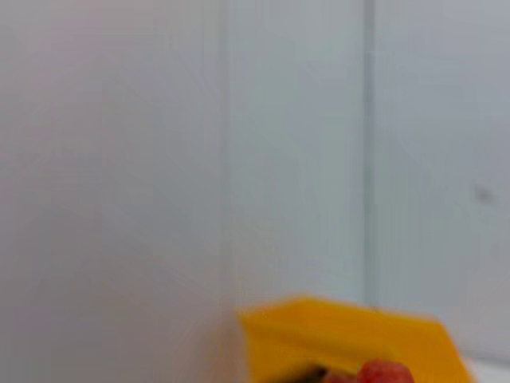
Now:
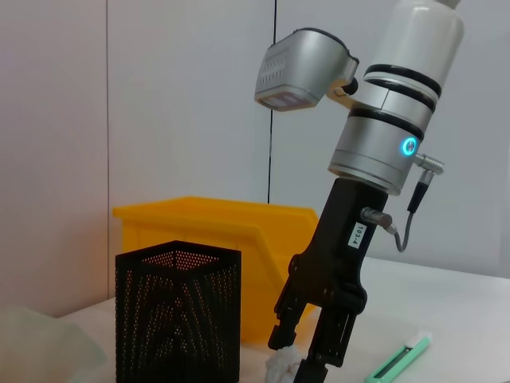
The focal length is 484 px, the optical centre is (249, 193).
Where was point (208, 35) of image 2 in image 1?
[311, 131]
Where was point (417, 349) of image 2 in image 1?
out of view
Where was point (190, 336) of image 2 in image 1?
out of view
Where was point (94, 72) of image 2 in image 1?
[214, 177]
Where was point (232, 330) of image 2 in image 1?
out of view
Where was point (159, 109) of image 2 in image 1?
[267, 205]
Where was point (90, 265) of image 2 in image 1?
[203, 364]
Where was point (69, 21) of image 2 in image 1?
[196, 134]
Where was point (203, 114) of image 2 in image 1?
[306, 206]
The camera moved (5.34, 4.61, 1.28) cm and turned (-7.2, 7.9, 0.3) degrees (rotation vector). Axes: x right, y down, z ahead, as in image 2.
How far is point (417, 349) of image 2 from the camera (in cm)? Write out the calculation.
Same point in image 1: out of view, so can't triangulate
Depth by eye ≈ 45.9 cm
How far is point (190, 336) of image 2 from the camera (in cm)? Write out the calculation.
Same point in image 1: out of view, so can't triangulate
Depth by eye ≈ 34.4 cm
